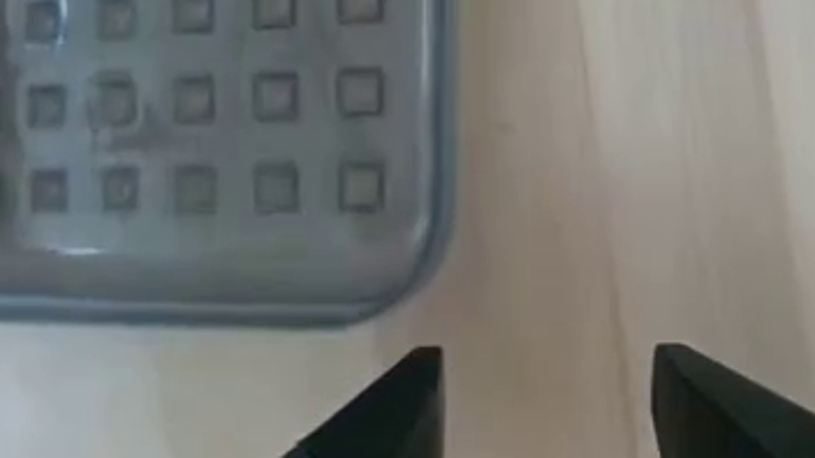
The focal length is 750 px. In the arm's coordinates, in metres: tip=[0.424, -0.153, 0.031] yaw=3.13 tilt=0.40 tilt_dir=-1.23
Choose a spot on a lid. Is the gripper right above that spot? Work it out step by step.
Lid: at (121, 72)
Where the gripper would land: (568, 355)
Error right in the picture ~ -0.090 m
Error up in the picture ~ 0.056 m
Picture right, in the arm's axes = (cos(yaw), sin(yaw)) = (cos(3.13), sin(3.13)) = (-1.000, 0.012)
Picture up, in the arm's axes = (-sin(yaw), cos(yaw)) = (-0.012, -1.000)
Move = error right * picture right + error up * picture up = -0.090 * (-1.000, 0.012) + 0.056 * (-0.012, -1.000) = (0.089, -0.057) m
Target = tip + move = (0.424, -0.153) + (0.089, -0.057) = (0.513, -0.210) m
Distance to move = sqrt(0.089**2 + (-0.057)**2) = 0.106 m
Lined up (within 0.02 m)? 0.106 >= 0.02, so no
